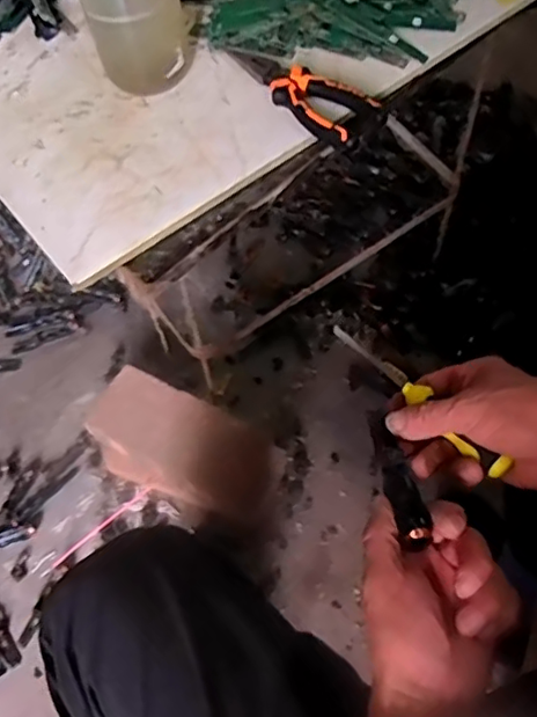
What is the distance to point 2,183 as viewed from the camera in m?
0.528

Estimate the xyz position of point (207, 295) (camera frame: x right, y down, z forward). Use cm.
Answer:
(-8.9, -9.0, 98.9)

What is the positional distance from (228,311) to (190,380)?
12.3 cm

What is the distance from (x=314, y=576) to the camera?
30.77 inches

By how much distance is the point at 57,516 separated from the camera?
0.841m

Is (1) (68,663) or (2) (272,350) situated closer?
(1) (68,663)

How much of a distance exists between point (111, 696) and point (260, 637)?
0.294 ft

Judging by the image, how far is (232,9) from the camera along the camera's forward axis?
596 millimetres

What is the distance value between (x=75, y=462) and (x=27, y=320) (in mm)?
237

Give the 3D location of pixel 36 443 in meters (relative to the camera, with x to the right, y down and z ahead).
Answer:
(-0.312, 0.115, 0.889)

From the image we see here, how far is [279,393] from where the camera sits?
0.913 metres

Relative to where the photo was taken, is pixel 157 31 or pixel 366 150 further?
pixel 366 150

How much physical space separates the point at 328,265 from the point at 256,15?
1.412 feet

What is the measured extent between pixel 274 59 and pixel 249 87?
34mm

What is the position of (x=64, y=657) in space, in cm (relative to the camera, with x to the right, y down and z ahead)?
(-12.2, 17.9, 38.3)

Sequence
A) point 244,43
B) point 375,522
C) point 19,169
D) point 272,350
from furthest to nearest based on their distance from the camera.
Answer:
point 272,350 → point 244,43 → point 19,169 → point 375,522

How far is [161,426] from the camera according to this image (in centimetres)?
79.4

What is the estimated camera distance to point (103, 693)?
36.3 centimetres

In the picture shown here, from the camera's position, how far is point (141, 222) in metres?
0.493

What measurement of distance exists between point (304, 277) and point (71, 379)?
0.362 metres

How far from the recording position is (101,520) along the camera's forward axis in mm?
837

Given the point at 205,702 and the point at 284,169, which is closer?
the point at 205,702

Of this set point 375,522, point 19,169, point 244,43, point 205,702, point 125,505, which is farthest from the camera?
point 125,505
